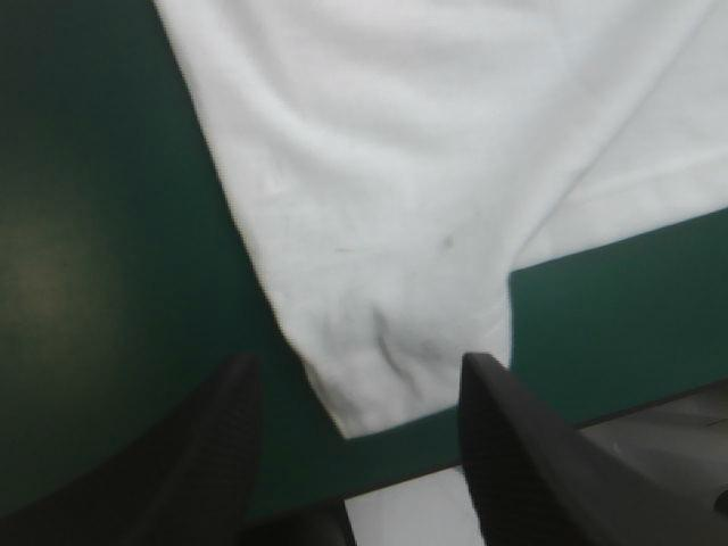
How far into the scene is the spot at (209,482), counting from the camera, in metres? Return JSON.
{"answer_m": 0.085}

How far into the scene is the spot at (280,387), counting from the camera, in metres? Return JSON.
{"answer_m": 0.190}

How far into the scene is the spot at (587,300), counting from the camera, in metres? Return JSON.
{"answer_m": 0.205}

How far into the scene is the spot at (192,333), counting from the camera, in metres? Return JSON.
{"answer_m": 0.184}

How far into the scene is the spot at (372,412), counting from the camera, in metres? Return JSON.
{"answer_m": 0.193}

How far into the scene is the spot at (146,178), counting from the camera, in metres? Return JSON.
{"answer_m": 0.177}

